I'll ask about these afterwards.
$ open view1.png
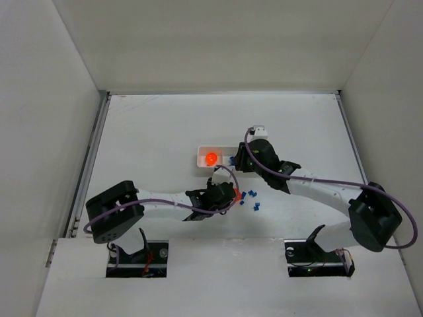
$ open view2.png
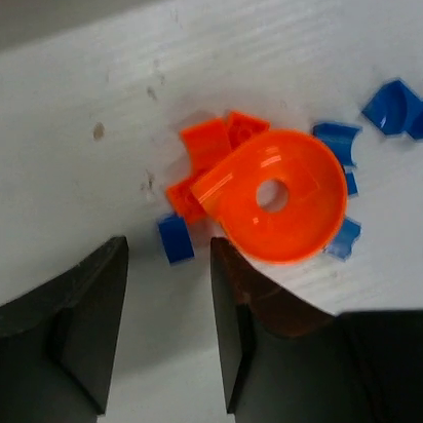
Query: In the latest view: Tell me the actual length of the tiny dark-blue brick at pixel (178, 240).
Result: 1.7 centimetres
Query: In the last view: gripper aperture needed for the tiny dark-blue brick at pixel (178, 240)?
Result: 1.0 centimetres
